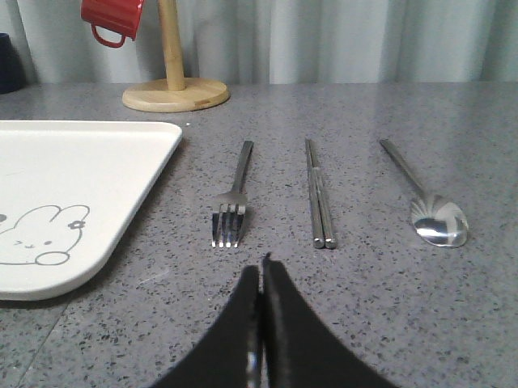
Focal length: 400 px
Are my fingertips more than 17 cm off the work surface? no
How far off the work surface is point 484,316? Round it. 0 cm
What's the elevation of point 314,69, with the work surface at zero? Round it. 2 cm
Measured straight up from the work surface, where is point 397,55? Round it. 4 cm
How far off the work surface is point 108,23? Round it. 10 cm
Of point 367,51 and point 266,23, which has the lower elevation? point 367,51
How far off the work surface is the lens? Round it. 16 cm
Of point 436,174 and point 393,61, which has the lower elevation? point 436,174
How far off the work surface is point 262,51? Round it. 5 cm
